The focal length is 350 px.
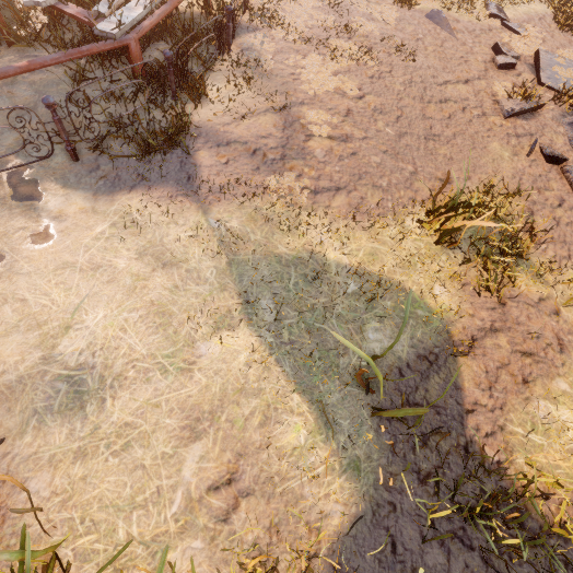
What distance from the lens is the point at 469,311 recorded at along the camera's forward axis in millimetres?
4727

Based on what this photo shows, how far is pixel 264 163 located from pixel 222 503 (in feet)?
15.3

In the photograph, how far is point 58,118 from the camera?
4792mm

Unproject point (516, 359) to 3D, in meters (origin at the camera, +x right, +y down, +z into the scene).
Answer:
(2.80, 0.89, 4.28)

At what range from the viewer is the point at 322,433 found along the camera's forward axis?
11.7ft

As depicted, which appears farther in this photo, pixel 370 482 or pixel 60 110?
pixel 60 110

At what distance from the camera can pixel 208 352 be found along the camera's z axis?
386 centimetres

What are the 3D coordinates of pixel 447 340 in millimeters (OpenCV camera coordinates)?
(1985, 670, 4330)

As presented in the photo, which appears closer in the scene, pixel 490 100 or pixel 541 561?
pixel 541 561

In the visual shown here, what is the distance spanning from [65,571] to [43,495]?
0.65 meters

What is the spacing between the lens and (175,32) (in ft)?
23.6

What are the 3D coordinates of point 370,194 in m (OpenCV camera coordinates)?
(1.32, -1.47, 5.62)

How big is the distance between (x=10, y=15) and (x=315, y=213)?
822 centimetres

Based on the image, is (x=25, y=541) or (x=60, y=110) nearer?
(x=25, y=541)

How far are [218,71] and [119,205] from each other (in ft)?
11.9

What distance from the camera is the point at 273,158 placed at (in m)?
5.70

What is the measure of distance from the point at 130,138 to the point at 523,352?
21.1ft

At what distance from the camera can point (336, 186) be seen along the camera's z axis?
5.56 metres

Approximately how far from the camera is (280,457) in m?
3.39

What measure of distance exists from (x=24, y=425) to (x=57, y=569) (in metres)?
1.27

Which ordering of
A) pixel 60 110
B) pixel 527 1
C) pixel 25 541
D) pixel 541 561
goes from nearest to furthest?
pixel 25 541
pixel 541 561
pixel 60 110
pixel 527 1

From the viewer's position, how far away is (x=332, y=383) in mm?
3840

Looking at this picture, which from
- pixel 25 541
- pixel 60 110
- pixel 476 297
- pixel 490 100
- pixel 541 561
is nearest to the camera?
pixel 25 541
